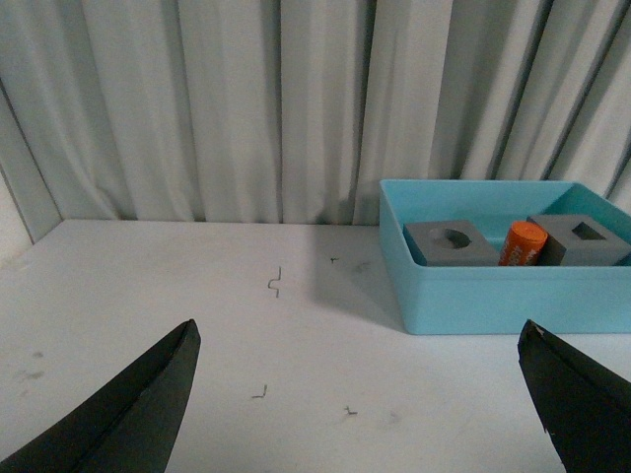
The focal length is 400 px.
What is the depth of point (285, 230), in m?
0.669
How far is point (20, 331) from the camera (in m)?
0.462
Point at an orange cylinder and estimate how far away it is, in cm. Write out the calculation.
Position in the image: (526, 236)
Endpoints: (506, 240), (539, 252)
Apparent size = √((539 − 506)² + (252 − 240)²) = 35 px
Actual size ≈ 4.1 cm
Depth = focal length × actual size ÷ apparent size = 400 × 4.1 ÷ 35 = 46.9 cm
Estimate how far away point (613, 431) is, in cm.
7.2
